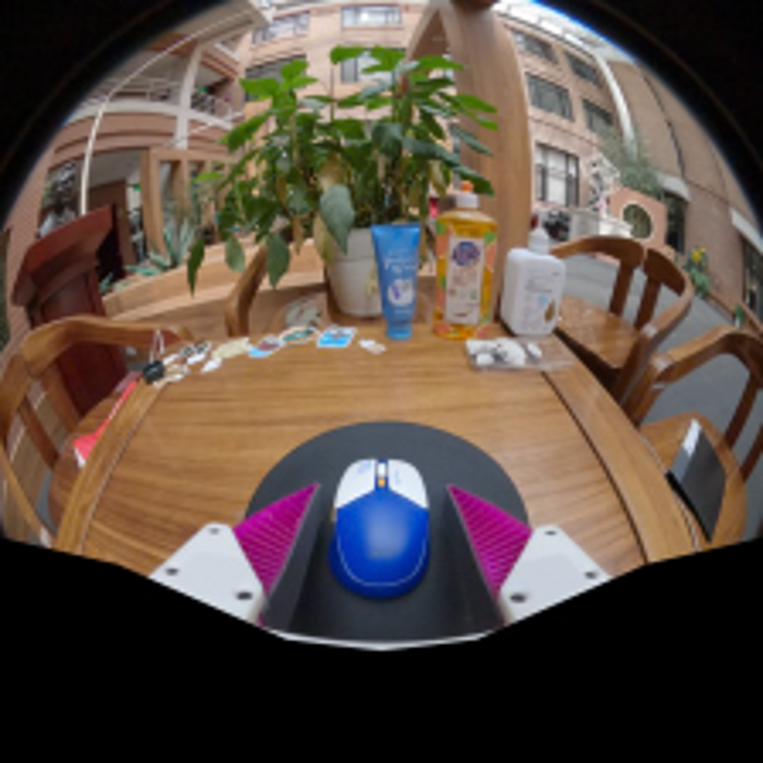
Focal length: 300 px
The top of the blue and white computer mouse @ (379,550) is 1.3 inches above the table.
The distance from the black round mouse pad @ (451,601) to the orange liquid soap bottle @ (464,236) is 14.4 inches.
